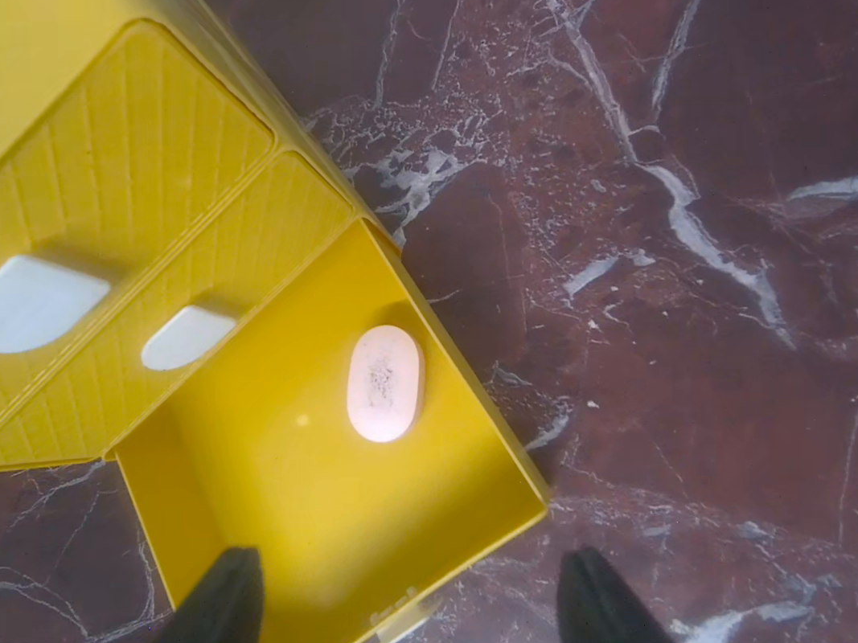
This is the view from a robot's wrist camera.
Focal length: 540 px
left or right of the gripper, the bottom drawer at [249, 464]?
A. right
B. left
B
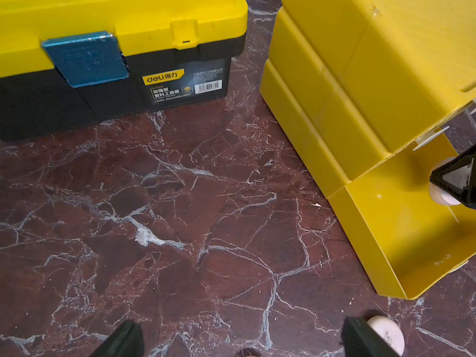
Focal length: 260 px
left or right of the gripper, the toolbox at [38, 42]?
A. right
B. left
B
